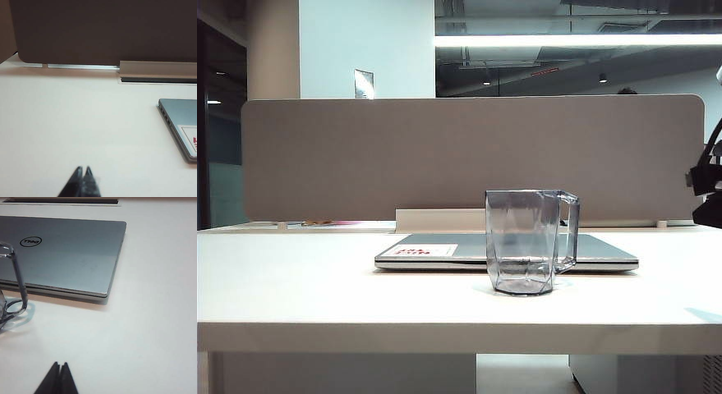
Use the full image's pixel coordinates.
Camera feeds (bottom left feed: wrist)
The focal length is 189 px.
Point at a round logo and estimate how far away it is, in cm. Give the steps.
Location: (30, 241)
Edge pixels: (20, 243), (41, 239)
Span in the image = sqrt((41 - 20)^2 + (243 - 239)^2) = 21 px
Physical span: about 4.0 cm
Distance from the camera = focal length * physical span / span in the image = 189 * 4.0 / 21 = 36.0 cm
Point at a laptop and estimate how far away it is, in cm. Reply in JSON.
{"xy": [68, 255], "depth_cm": 30.6}
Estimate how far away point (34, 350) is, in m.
0.203
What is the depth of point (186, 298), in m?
0.245
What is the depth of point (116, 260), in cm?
28.7
